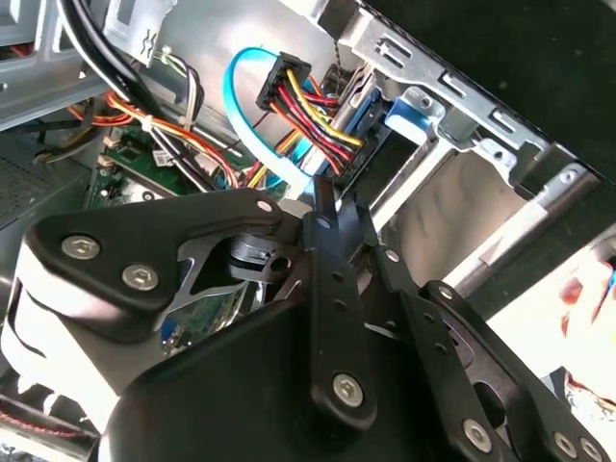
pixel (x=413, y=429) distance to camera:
70 millimetres.
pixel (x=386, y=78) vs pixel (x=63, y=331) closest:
Pixel (x=63, y=331).
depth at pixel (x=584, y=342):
327 millimetres.
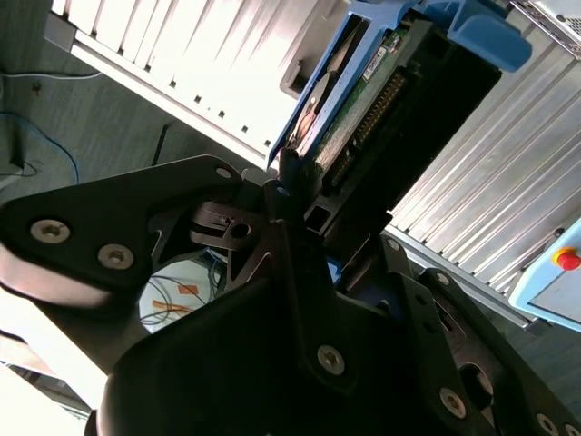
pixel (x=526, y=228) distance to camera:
594 millimetres.
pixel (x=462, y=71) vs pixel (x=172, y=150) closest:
Pixel (x=462, y=71).
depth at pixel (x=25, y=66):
1345 millimetres.
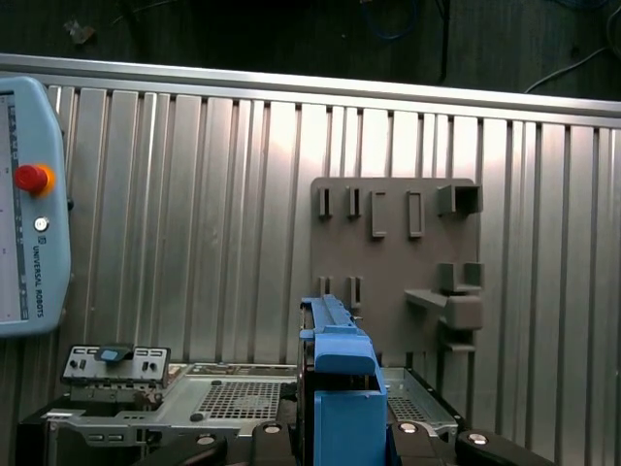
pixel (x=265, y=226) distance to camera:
479 millimetres.
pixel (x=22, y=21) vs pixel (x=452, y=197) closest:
Pixel (x=452, y=197).
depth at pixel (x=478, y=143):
500 millimetres.
